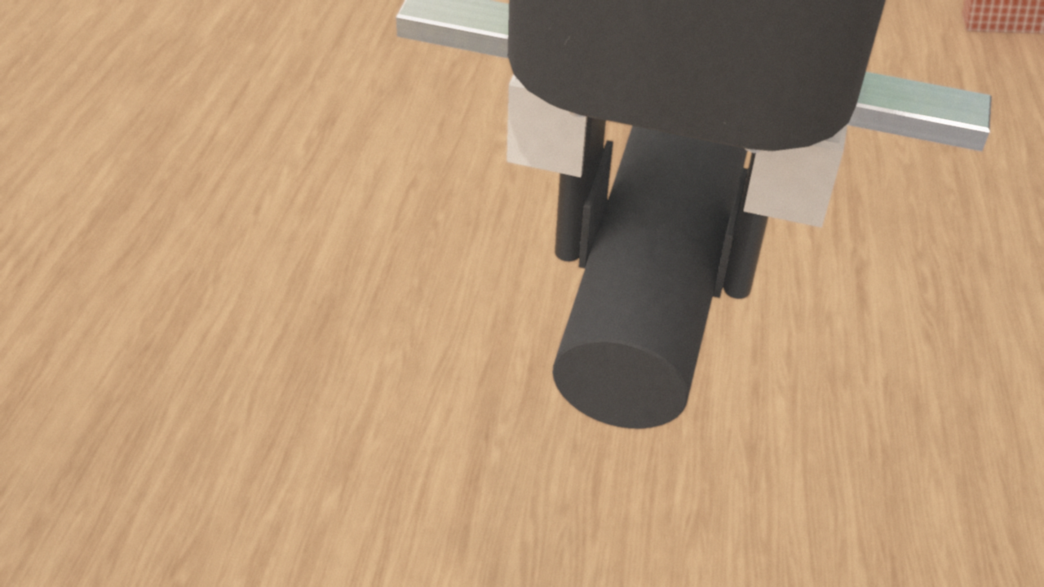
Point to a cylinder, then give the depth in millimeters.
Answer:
(649, 281), 285 millimeters

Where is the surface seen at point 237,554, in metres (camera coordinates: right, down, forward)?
(-0.360, 0.331, 1.696)

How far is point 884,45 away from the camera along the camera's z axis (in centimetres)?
275.2

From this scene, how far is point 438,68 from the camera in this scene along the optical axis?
2743 mm

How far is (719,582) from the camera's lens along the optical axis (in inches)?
64.24

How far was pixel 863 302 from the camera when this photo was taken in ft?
6.776

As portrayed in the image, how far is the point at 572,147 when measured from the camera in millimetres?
279

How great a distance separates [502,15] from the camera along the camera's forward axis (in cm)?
27.5

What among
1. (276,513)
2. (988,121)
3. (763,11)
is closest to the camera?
(763,11)

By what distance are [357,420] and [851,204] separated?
948 millimetres

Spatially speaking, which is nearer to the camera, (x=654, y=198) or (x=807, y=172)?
(x=807, y=172)

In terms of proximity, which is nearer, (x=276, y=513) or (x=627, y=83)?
(x=627, y=83)

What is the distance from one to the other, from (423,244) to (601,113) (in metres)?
1.996

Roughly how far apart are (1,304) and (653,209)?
2035 millimetres

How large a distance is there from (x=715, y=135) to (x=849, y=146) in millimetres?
2276

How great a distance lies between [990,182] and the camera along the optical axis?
232.5 centimetres

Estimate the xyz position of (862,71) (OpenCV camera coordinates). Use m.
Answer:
(0.061, -0.040, 0.241)

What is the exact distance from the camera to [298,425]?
1.887 meters
